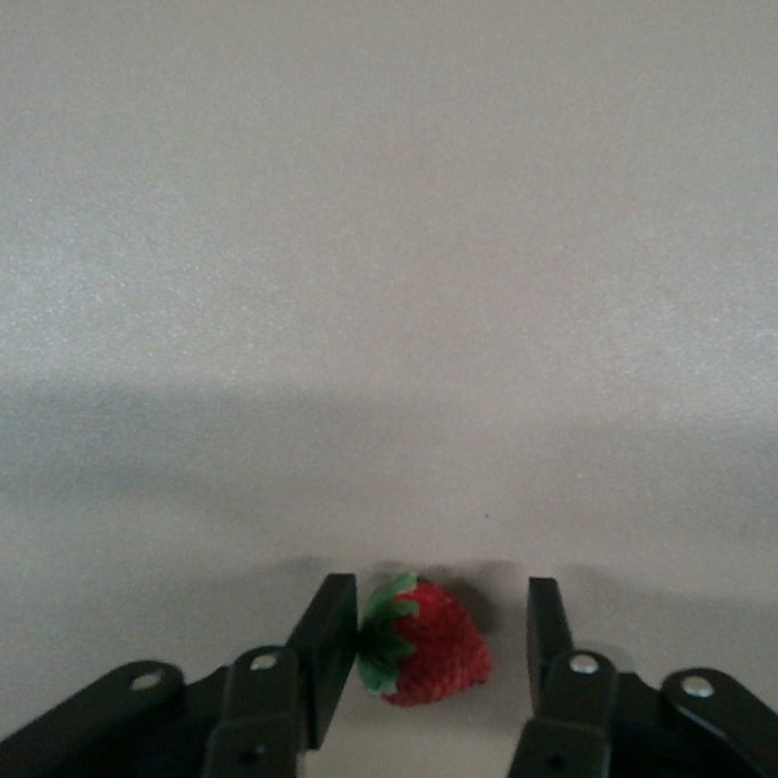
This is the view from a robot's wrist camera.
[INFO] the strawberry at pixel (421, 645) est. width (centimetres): 3
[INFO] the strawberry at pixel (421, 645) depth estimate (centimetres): 15
